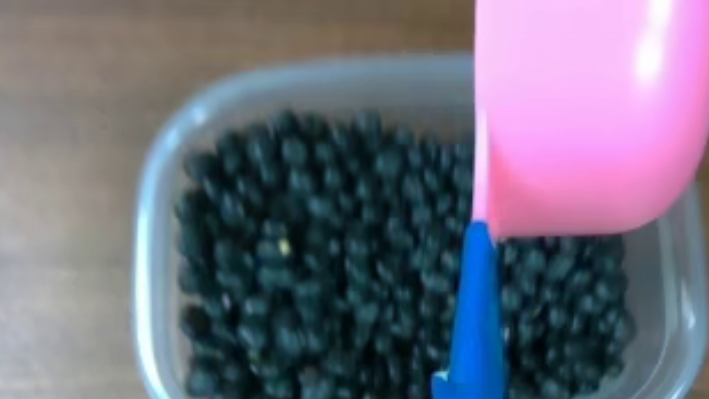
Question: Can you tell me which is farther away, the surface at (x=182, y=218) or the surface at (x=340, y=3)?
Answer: The surface at (x=340, y=3).

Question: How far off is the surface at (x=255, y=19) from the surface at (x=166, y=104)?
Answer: 1.9 inches.

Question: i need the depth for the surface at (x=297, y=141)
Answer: 9.1 inches.

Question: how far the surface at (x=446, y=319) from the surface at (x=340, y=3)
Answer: 5.7 inches.

